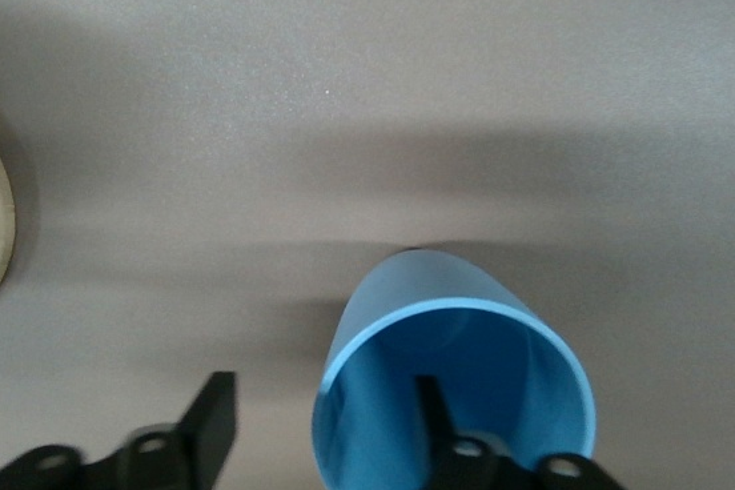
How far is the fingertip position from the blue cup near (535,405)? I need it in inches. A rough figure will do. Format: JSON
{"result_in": 3}
